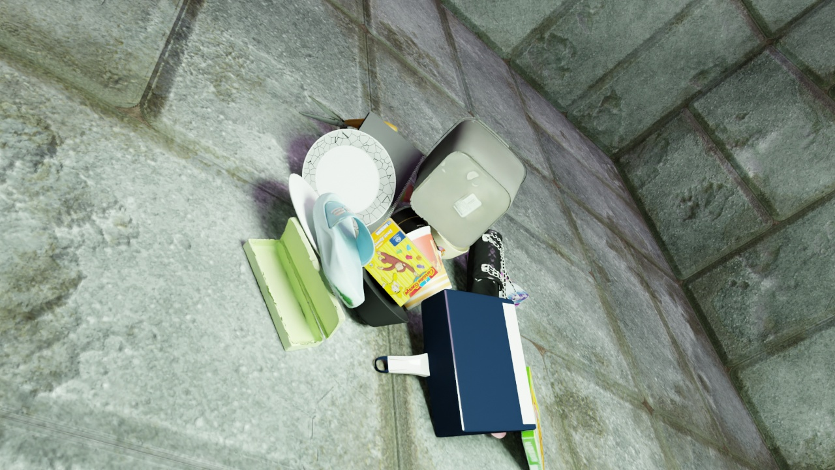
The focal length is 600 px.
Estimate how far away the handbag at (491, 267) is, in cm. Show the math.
Edges: (491, 229), (489, 295)
Real span: about 14.4 cm
Apparent span = sqrt((491 - 489)^2 + (295 - 229)^2) = 66 px
Distance = focal length * real span / apparent span = 600 * 14.4 / 66 = 130.9 cm
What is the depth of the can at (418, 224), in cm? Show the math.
Edges: (395, 210), (440, 260)
Real span: about 13.8 cm
Apparent span = sqrt((440 - 395)^2 + (260 - 210)^2) = 67 px
Distance = focal length * real span / apparent span = 600 * 13.8 / 67 = 123.6 cm
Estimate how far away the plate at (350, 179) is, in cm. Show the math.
Edges: (311, 146), (393, 199)
Real span: about 18.7 cm
Apparent span = sqrt((393 - 311)^2 + (199 - 146)^2) = 98 px
Distance = focal length * real span / apparent span = 600 * 18.7 / 98 = 114.5 cm
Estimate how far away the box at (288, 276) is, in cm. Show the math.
Edges: (263, 239), (317, 346)
Real span: about 17.8 cm
Apparent span = sqrt((317 - 263)^2 + (346 - 239)^2) = 120 px
Distance = focal length * real span / apparent span = 600 * 17.8 / 120 = 89.0 cm
